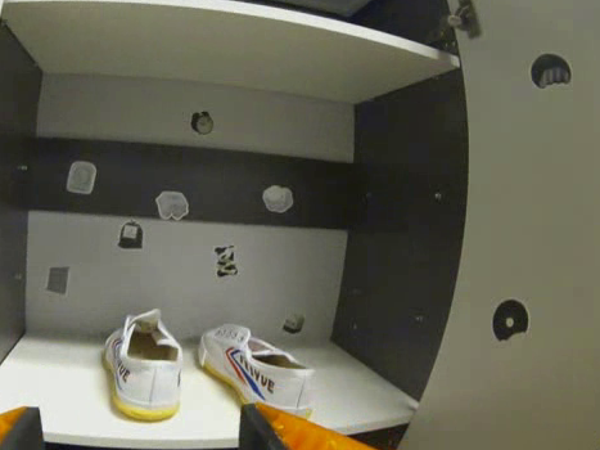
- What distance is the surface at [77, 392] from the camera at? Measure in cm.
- The depth of the surface at [77, 392] is 36.3 cm.
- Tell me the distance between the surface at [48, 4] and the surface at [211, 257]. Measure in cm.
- A straight line from the surface at [48, 4] to the surface at [211, 257] would be 44.1 cm long.
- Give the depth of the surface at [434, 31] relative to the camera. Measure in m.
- The estimated depth of the surface at [434, 31] from the camera is 0.449 m.
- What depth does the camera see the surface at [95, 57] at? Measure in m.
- The camera sees the surface at [95, 57] at a depth of 0.435 m.
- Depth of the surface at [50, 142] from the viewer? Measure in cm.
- The surface at [50, 142] lies at roughly 48.8 cm from the camera.
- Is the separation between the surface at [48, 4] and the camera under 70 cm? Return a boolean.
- True
